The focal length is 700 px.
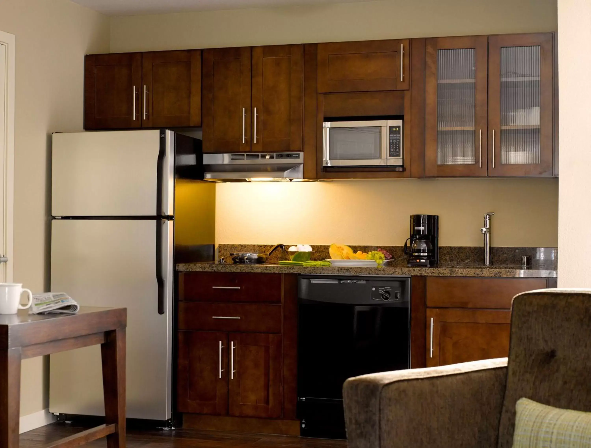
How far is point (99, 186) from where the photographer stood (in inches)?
159

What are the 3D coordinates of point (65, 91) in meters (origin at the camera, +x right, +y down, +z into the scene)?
(-1.42, -0.82, 4.32)

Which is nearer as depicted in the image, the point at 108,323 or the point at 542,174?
the point at 108,323

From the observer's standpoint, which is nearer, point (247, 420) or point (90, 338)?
point (90, 338)

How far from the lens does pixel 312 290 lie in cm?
384

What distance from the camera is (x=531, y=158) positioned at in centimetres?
388

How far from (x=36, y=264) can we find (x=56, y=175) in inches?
21.0

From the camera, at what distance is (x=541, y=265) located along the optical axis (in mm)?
4105

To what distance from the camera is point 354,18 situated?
438cm

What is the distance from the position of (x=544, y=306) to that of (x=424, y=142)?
216 cm

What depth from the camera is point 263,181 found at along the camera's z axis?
4.49 meters

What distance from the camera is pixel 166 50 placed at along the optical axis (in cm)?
461

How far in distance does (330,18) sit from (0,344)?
2916mm

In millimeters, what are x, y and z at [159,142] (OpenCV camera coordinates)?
(-768, -459, 3930)

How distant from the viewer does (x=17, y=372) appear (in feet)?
7.99

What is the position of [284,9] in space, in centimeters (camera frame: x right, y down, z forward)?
(-7, -138, 448)

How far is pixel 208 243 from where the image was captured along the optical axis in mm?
4496

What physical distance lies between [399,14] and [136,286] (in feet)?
7.50

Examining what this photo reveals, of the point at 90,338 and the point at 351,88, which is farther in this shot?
the point at 351,88

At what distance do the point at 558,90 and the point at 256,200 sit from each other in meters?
2.03

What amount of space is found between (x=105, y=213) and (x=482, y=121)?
221 cm
